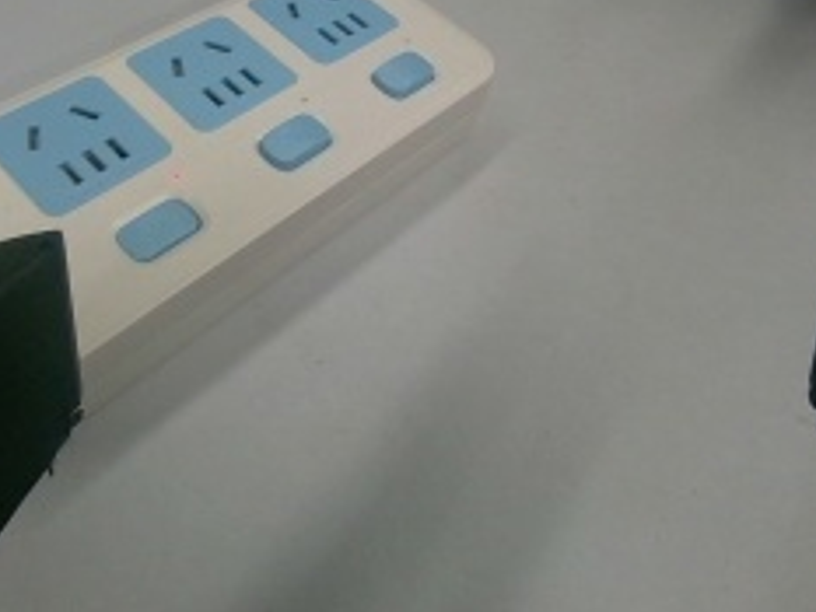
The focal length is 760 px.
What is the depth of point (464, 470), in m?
0.181
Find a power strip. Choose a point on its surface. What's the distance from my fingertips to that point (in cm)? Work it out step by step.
Where the fingertips would meet: at (439, 257), depth ~ 11.4 cm
Power strip: at (208, 148), depth ~ 18.9 cm
Ahead = object depth - fingertip depth = 18.9 - 11.4 = 7.5 cm
Right of the fingertips ~ -5.1 cm
Down from the fingertips ~ -2.2 cm
Total distance = sqrt(ahead**2 + right**2 + down**2) = sqrt(7.5**2 + (-5.1)**2 + (-2.2)**2) = 9.3 cm
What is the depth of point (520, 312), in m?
0.211
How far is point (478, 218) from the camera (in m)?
0.229
